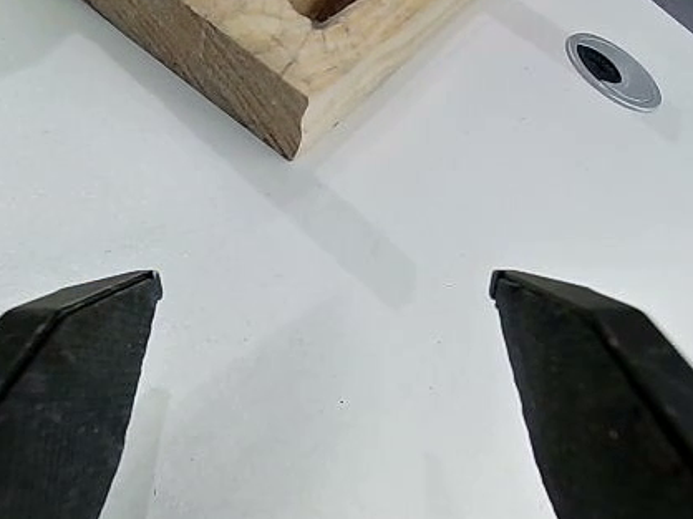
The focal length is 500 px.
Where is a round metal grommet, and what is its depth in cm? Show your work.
Pixel: (604, 65)
Endpoints: (569, 37), (657, 107)
Span in the image = √((657 - 569)² + (107 - 37)²) = 112 px
Actual span ≈ 5.9 cm
Depth = focal length × actual span / span in the image = 500 × 5.9 / 112 = 26.3 cm
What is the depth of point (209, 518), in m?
0.106
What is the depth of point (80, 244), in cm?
13.0
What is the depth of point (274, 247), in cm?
14.6
